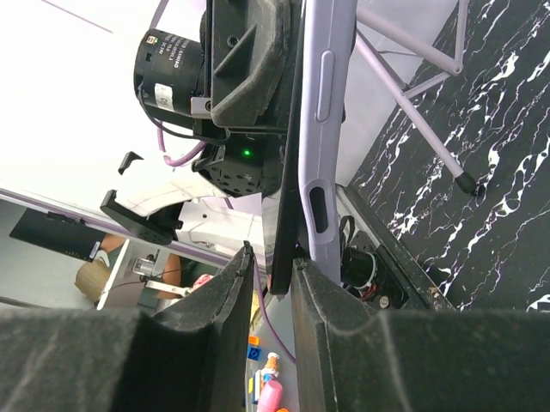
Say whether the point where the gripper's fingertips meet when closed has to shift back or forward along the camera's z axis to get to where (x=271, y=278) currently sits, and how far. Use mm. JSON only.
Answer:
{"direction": "back", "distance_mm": 18}

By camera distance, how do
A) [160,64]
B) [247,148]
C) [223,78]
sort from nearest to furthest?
[223,78] → [160,64] → [247,148]

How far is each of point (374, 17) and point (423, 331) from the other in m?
0.54

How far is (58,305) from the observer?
2.74m

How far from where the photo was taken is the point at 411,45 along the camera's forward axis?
1.608ft

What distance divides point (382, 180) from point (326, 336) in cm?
63.4

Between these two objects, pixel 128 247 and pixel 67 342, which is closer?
pixel 67 342

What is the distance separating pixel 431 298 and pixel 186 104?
0.39 metres

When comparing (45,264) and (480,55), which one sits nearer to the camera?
(480,55)

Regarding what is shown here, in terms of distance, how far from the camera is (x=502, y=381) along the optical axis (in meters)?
0.03

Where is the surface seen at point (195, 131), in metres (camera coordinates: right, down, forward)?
(-0.067, -0.065, 0.283)

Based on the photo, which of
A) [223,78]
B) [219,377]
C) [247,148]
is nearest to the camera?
[219,377]

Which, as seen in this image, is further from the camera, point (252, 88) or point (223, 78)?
point (223, 78)

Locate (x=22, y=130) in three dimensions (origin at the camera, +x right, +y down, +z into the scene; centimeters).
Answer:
(-52.8, -16.4, 69.5)

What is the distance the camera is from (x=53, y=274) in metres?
2.92

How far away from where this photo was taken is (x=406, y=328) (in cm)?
3.3

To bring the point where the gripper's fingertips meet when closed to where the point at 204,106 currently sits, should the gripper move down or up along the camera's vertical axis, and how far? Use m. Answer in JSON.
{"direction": "up", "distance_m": 0.073}

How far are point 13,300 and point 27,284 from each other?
170 mm

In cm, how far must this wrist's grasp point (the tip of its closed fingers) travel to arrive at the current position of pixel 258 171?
16.0

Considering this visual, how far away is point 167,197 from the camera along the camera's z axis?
40.5cm

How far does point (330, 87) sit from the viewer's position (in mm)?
84

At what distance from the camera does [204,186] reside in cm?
35.4

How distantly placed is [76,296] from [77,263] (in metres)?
0.37

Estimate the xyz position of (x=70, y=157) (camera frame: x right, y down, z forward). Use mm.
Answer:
(-449, -114, 730)

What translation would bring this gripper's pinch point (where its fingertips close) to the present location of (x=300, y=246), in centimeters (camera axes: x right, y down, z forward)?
(1.0, -0.6, -2.7)

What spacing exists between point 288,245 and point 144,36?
20.9cm

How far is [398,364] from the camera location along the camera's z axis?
0.03 m
